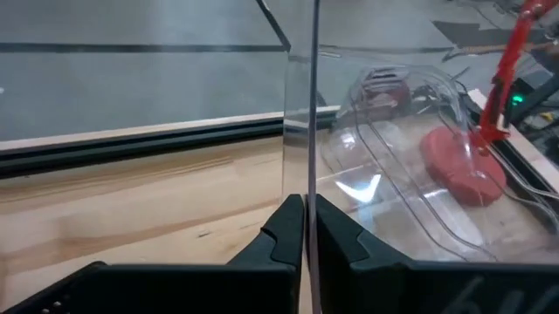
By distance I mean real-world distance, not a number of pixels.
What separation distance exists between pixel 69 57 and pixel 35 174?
1567 millimetres

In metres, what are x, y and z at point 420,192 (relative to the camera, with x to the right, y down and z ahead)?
(0.213, 0.051, 0.431)

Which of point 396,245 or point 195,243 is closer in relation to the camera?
point 195,243

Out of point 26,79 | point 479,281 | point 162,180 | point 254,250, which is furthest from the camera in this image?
point 26,79

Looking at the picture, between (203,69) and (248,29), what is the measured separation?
0.649 metres

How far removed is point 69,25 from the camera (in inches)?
63.04

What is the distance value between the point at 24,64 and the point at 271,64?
136.3 cm

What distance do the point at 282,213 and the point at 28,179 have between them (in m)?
0.310

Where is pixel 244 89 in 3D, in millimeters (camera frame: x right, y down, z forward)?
(-226, -435, 1763)

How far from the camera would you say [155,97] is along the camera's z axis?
59.01 inches

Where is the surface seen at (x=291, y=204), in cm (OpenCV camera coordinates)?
(0.3, 1.5, 9.2)

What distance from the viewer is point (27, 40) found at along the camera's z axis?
1449mm

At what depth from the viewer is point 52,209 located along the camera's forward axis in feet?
0.869

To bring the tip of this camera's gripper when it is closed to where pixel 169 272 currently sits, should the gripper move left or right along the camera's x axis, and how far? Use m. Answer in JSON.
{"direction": "left", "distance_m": 0.024}

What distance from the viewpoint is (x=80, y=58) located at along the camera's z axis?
148.4cm

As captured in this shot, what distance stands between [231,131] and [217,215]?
11.5 centimetres

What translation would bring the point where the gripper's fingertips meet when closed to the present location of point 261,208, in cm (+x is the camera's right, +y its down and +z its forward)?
(-3.4, 4.0, 22.7)

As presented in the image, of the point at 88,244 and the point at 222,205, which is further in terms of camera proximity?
the point at 222,205

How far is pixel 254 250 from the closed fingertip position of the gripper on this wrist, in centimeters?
4.9

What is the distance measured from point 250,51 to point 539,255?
192.9 centimetres

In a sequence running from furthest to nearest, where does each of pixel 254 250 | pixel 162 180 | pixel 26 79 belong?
pixel 26 79, pixel 162 180, pixel 254 250

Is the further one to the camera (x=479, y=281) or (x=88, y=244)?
(x=88, y=244)

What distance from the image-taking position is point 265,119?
40.1 cm

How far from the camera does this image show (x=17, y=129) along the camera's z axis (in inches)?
45.89

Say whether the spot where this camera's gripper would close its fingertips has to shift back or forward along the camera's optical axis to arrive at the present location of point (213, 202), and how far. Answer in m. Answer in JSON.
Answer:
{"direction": "forward", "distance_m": 0.212}

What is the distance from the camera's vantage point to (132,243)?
27.1 centimetres

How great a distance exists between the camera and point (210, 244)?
0.295 metres
